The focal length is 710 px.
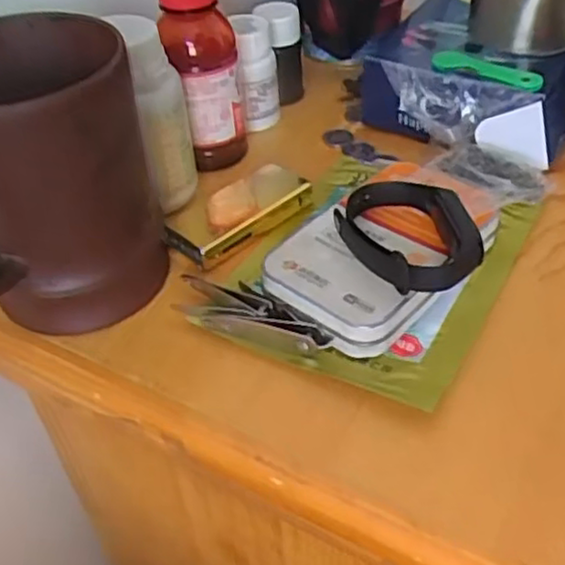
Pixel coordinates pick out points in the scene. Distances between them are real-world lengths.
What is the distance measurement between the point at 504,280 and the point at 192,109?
0.182 metres

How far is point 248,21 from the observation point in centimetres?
40.7

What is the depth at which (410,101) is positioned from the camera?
0.392 m

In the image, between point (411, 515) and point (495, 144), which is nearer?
point (411, 515)

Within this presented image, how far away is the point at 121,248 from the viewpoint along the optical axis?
30.1 cm

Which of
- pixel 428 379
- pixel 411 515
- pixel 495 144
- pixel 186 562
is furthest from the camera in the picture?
pixel 186 562

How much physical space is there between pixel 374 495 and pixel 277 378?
0.064 meters

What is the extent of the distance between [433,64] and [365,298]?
0.537 feet

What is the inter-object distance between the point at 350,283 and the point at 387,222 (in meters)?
0.046

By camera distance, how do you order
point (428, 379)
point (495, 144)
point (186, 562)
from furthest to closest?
point (186, 562) → point (495, 144) → point (428, 379)

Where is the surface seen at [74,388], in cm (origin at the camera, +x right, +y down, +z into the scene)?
(-8.8, 4.4, 30.1)

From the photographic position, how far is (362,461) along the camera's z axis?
256 millimetres

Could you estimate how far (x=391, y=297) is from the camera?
289mm

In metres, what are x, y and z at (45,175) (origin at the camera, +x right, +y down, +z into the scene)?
(-0.086, -0.039, 0.260)

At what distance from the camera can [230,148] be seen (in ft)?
1.297

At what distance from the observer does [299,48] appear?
1.439 ft

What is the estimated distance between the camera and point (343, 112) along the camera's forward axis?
0.444m

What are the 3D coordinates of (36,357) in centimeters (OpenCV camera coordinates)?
(-10.6, 3.2, 30.9)

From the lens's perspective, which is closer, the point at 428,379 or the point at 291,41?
the point at 428,379

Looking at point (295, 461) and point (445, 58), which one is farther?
point (445, 58)

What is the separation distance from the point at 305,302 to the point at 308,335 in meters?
0.014

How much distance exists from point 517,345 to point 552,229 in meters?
0.083

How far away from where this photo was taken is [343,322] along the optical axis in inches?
11.08
